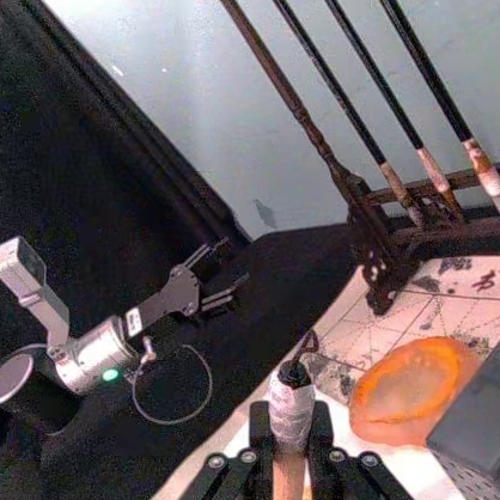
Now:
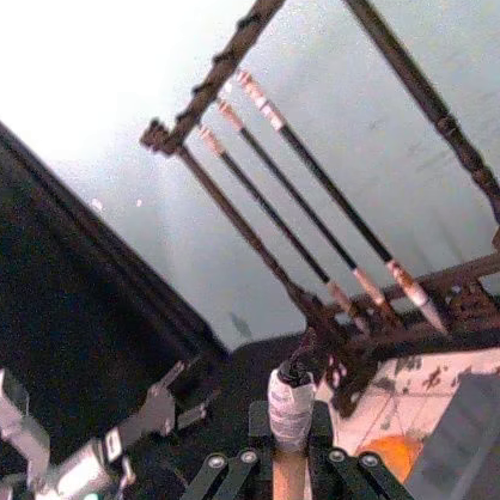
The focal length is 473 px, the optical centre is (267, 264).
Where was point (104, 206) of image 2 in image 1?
[125, 72]
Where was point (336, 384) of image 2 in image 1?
[374, 279]
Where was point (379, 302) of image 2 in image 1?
[442, 190]
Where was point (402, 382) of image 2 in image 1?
[447, 282]
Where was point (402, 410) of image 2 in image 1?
[446, 312]
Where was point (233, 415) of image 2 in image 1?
[254, 304]
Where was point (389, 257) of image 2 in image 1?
[467, 134]
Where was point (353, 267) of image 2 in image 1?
[418, 145]
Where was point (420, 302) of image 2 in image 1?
[495, 192]
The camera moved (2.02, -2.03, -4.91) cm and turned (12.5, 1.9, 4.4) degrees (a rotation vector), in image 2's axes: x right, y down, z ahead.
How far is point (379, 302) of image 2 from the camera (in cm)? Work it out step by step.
Same point in image 1: (442, 190)
Lens distortion: small
Corrected for the turn = (442, 190) rotated by (-12.5, -1.9, -4.4) degrees = (420, 282)
Parallax in x = 420 - 379 = 41 px
Pixels from centre = 420 - 267 = 153 px
Depth = (focal length * move right - pixels from centre * move ahead) / parallax = (473 * 2.02 - 153 * (-4.91)) / 41 = (955.46 - (-751.23)) / 41 = 1706.69 / 41 = 41.6 cm
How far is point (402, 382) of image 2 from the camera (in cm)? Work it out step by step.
Same point in image 1: (447, 282)
Lens distortion: small
Corrected for the turn = (447, 282) rotated by (-12.5, -1.9, -4.4) degrees = (439, 373)
Parallax in x = 439 - 402 = 37 px
Pixels from centre = 439 - 267 = 172 px
Depth = (focal length * move right - pixels from centre * move ahead) / parallax = (473 * 2.02 - 172 * (-4.91)) / 37 = (955.46 - (-844.52)) / 37 = 1799.98 / 37 = 48.6 cm
